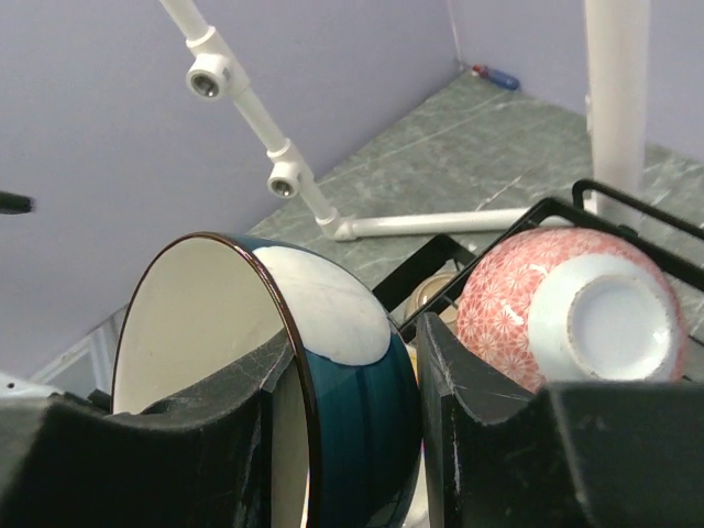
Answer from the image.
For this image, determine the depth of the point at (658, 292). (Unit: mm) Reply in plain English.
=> The camera is separated from the point at (658, 292) by 195 mm.
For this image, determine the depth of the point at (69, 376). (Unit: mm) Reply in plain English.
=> The camera is separated from the point at (69, 376) by 759 mm.
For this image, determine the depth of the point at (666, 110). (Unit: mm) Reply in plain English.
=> The camera is separated from the point at (666, 110) by 550 mm.
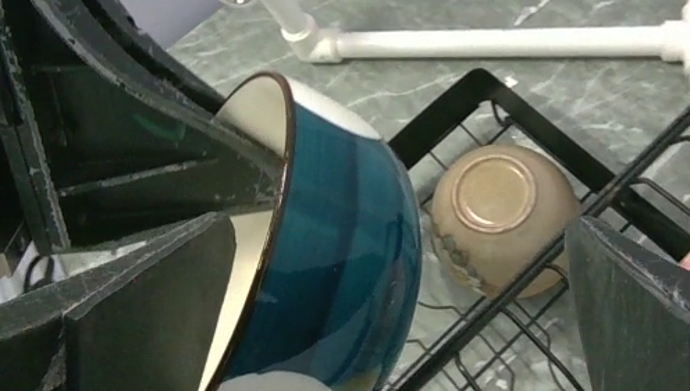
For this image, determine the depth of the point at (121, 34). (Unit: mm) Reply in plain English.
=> The camera is separated from the point at (121, 34) by 203 mm.
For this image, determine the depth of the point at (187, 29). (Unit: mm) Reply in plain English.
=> The camera is separated from the point at (187, 29) by 718 mm.
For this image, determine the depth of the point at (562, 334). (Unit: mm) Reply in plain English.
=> The camera is separated from the point at (562, 334) by 433 mm.
